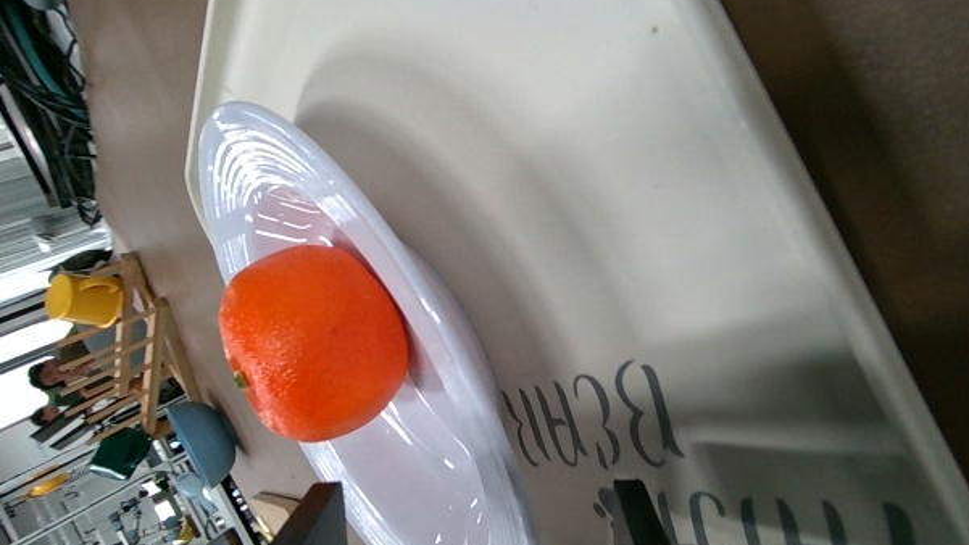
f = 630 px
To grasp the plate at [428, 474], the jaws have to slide left.
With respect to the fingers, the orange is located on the left.
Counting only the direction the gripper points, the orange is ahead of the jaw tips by 4.7 centimeters.
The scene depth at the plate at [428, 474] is 26.8 centimeters.
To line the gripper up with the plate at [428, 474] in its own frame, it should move 2.8 centimeters to the left and 3.8 centimeters down.
